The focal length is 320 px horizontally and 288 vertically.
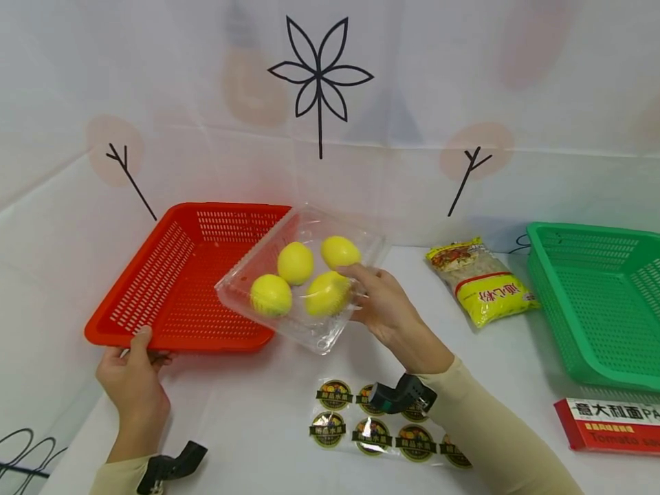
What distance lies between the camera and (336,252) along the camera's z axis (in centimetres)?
49.0

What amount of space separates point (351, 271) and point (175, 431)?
13.75 inches

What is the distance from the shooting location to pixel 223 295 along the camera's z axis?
1.375ft

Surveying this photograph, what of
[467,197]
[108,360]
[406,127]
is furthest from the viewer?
[467,197]

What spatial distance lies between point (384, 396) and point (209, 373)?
311mm

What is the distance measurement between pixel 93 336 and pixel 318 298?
1.031ft

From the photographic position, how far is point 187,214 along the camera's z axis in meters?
0.68

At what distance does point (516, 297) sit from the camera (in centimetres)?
57.0

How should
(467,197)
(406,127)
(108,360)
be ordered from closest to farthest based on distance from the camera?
1. (108,360)
2. (406,127)
3. (467,197)

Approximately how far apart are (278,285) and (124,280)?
275mm

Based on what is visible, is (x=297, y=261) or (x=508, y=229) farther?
(x=508, y=229)

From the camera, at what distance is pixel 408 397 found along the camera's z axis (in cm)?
34.8

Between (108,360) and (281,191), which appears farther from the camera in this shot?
(281,191)

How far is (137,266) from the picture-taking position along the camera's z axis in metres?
0.56

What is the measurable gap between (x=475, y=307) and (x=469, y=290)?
36 mm

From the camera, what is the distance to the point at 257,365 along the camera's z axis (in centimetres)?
52.9

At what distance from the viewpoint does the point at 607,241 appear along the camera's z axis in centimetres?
60.2

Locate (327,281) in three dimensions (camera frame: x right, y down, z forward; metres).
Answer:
(-0.003, 0.052, 0.453)

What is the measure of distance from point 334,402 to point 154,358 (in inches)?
10.72

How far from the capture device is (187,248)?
69.1 cm

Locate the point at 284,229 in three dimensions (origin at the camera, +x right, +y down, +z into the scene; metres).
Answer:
(-0.070, -0.031, 0.503)

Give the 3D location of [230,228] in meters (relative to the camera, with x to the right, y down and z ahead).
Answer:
(-0.220, -0.047, 0.725)
